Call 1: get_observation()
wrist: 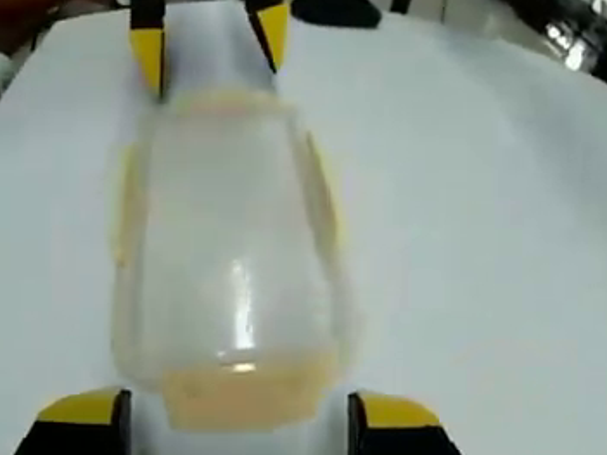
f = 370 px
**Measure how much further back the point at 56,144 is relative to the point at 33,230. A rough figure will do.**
4 cm.

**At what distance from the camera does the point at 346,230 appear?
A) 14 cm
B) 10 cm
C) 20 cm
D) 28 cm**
C)

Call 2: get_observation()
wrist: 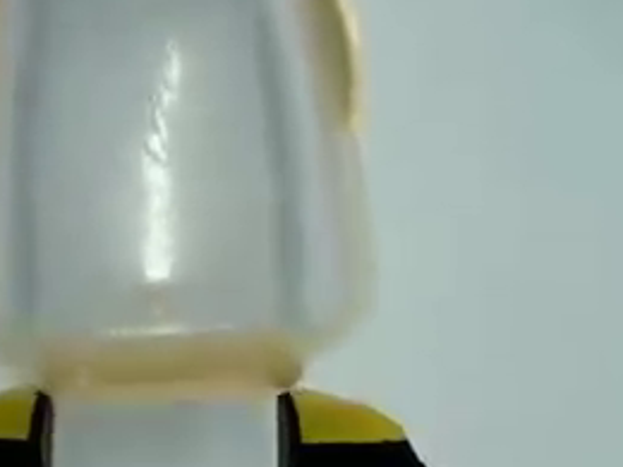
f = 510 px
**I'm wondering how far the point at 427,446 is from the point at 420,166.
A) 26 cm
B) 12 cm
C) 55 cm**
B)

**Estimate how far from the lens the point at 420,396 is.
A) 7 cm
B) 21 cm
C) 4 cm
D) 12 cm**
B)

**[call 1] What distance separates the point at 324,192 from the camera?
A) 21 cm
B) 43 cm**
A)

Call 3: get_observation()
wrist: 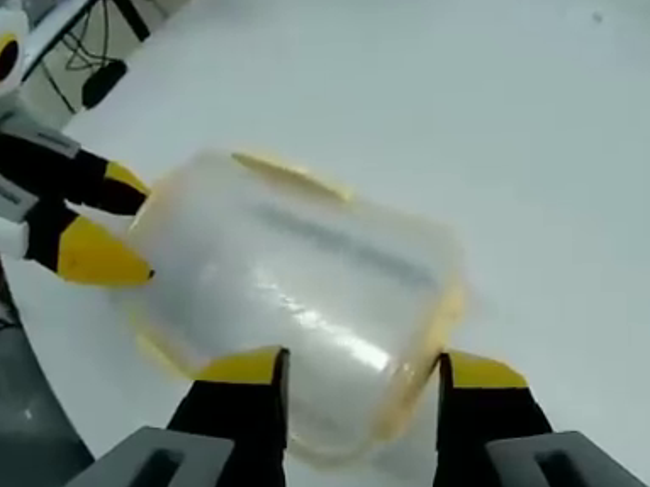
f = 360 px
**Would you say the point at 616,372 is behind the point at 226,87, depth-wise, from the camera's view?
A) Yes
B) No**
B)

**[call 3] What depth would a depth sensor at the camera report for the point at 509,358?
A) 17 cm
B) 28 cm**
A)

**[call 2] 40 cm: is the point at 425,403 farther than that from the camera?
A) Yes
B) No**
B)

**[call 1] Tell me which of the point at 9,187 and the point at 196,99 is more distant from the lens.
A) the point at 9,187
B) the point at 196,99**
B)

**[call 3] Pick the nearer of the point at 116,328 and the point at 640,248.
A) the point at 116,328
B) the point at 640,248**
B)

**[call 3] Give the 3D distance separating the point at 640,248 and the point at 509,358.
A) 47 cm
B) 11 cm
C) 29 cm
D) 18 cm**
B)

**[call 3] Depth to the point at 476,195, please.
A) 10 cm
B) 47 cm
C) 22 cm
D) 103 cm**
C)

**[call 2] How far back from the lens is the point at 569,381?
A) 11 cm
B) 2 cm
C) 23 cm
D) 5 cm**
C)

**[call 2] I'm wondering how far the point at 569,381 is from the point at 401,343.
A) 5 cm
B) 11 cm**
B)

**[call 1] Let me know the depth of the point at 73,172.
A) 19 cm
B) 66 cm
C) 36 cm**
A)

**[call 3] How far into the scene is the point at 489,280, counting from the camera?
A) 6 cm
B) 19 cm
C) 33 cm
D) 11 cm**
B)

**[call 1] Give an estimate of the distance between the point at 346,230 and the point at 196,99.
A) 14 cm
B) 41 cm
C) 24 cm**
A)

